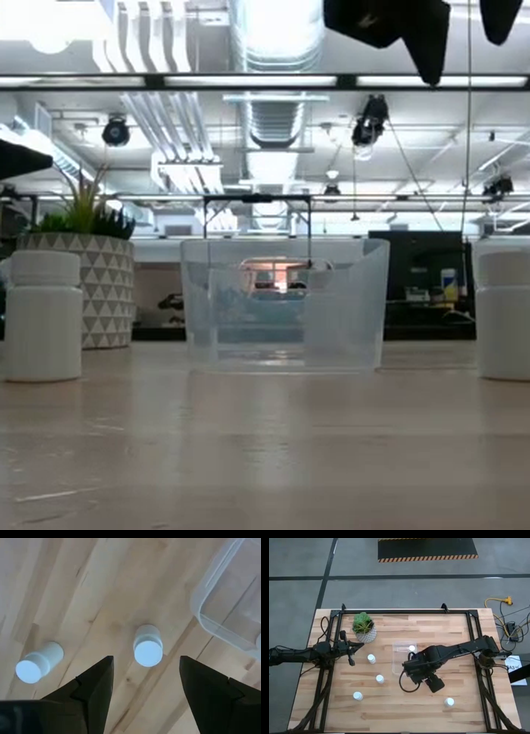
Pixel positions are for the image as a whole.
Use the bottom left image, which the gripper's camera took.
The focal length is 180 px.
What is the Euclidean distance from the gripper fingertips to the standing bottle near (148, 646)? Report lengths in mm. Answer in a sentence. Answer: I'd put it at 110 mm.
